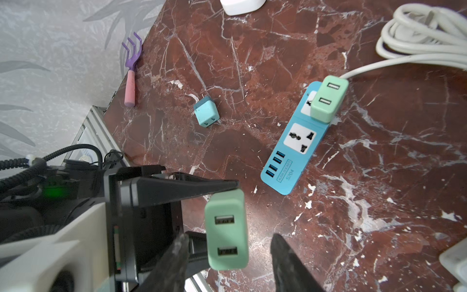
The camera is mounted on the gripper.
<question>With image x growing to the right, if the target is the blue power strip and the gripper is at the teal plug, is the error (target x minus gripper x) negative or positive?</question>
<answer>positive</answer>
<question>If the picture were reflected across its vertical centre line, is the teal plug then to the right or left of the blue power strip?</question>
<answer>right</answer>
